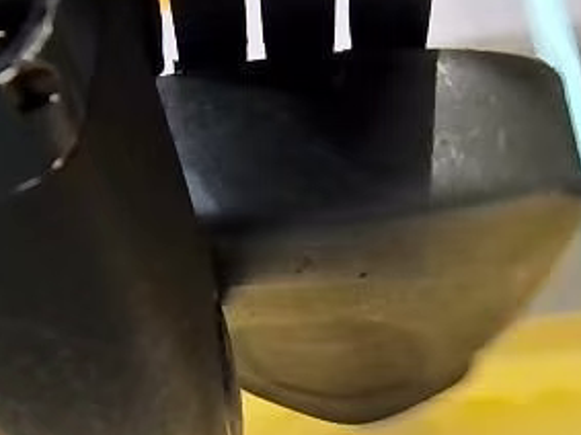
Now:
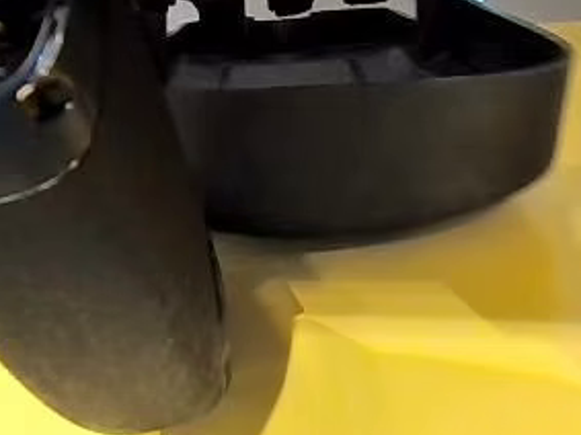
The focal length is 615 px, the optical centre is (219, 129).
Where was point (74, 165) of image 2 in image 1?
on the gripper
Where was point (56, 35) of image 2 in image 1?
on the gripper
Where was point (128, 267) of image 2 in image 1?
on the gripper
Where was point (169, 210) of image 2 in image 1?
on the gripper
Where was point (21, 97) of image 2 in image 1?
on the gripper
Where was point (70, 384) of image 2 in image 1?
on the gripper
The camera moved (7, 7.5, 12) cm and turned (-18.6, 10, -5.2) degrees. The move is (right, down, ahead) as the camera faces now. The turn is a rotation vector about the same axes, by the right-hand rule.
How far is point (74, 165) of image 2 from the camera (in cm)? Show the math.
In image 1: it moves with the camera, so can't triangulate
Estimated depth ≈ 5.2 cm
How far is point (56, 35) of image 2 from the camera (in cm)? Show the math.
In image 1: it moves with the camera, so can't triangulate
Estimated depth ≈ 5.0 cm
